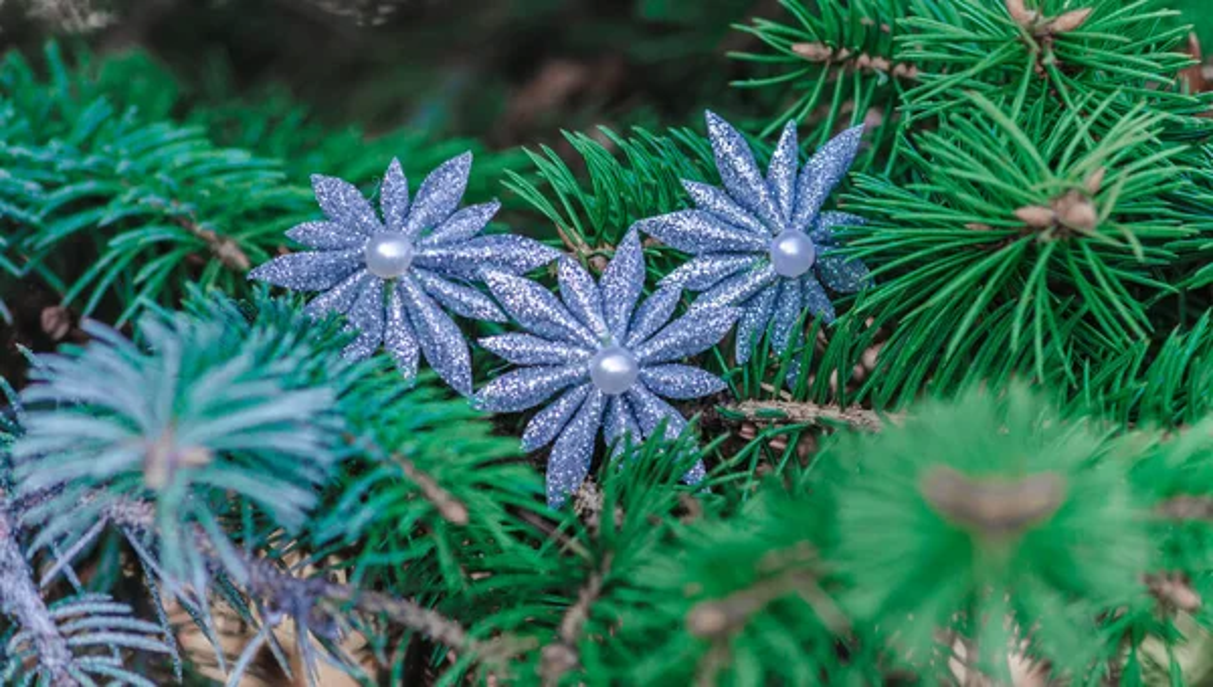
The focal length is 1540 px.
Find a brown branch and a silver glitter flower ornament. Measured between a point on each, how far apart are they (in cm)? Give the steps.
Brown branch: at (809, 415), depth ≈ 27.9 cm
Silver glitter flower ornament: at (403, 267), depth ≈ 28.0 cm
Offset across the image ≈ 7.9 cm
Depth offset = 28.0 - 27.9 = 0.1 cm
Distance = √(offset across the image² + depth offset²) = √(7.9² + 0.1²) = 7.9 cm
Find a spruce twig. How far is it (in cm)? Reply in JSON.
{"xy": [328, 593], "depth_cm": 23.6}
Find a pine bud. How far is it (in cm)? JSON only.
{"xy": [993, 500], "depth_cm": 20.0}
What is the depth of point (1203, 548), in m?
0.23
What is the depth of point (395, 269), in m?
0.28
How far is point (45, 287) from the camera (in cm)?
32.7
